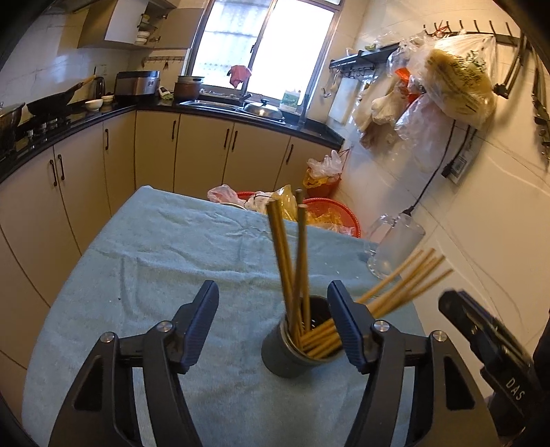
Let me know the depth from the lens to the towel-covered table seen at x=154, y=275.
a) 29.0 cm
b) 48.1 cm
a
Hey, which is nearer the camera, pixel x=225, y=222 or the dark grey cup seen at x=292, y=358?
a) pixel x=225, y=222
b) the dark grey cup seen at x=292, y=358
b
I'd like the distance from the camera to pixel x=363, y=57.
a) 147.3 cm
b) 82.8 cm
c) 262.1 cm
b
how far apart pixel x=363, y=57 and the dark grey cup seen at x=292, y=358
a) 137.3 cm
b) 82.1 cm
a
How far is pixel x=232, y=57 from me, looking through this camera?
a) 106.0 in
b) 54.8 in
b
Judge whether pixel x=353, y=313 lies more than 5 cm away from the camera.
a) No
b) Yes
b
